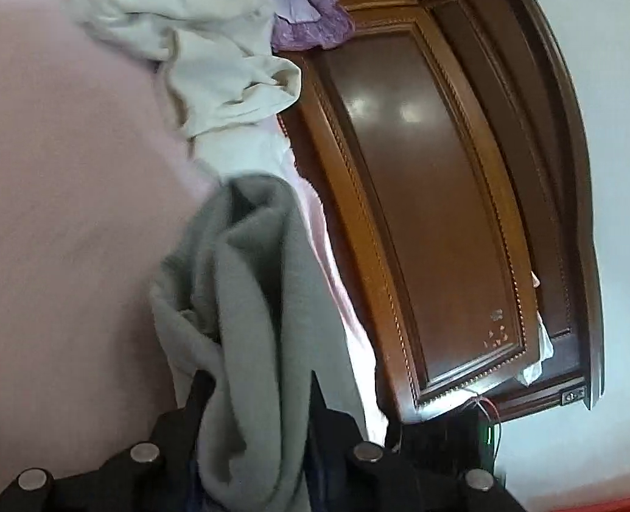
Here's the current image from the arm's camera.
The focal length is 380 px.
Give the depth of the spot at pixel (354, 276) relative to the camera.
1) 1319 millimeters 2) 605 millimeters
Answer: 2
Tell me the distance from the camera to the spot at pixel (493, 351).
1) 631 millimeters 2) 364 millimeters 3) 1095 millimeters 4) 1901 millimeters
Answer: 1
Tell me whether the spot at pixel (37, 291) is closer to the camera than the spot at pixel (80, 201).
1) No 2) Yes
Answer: 2
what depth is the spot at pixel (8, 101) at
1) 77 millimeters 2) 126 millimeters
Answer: 2
